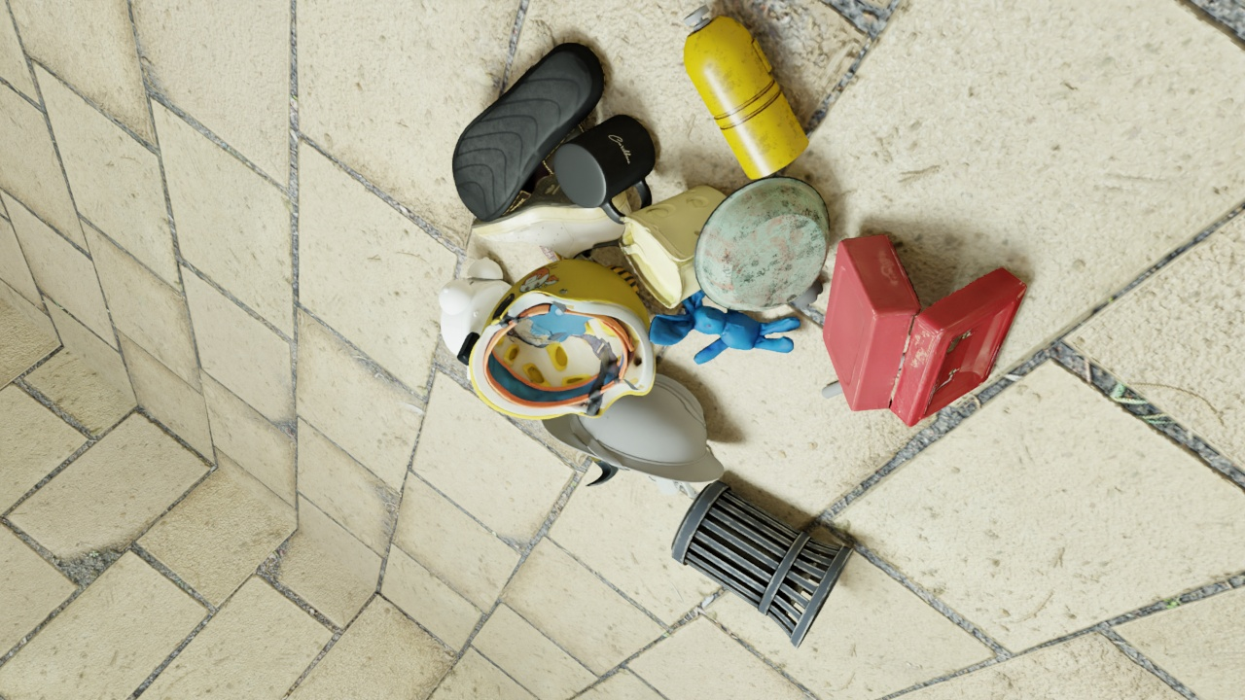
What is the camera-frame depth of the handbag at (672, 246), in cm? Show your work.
Edge pixels: (673, 196), (673, 308)
Actual size across the view ≈ 12.4 cm
Size in pixels = 308 - 196 = 112 px
Focal length ≈ 890 px
Depth = focal length * actual size / size in pixels = 890 * 12.4 / 112 = 98.5 cm
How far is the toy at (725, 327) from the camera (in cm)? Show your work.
Edge pixels: (655, 315), (788, 352)
Actual size across the view ≈ 16.9 cm
Size in pixels = sqrt((788 - 655)^2 + (352 - 315)^2) = 138 px
Depth = focal length * actual size / size in pixels = 890 * 16.9 / 138 = 109.0 cm
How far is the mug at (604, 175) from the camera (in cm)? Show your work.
Edge pixels: (618, 115), (618, 223)
Actual size across the view ≈ 12.2 cm
Size in pixels = 223 - 115 = 108 px
Depth = focal length * actual size / size in pixels = 890 * 12.2 / 108 = 100.5 cm
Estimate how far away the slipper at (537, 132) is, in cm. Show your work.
Edge pixels: (589, 48), (461, 199)
Actual size across the view ≈ 23.4 cm
Size in pixels = sqrt((589 - 461)^2 + (199 - 48)^2) = 198 px
Depth = focal length * actual size / size in pixels = 890 * 23.4 / 198 = 105.2 cm
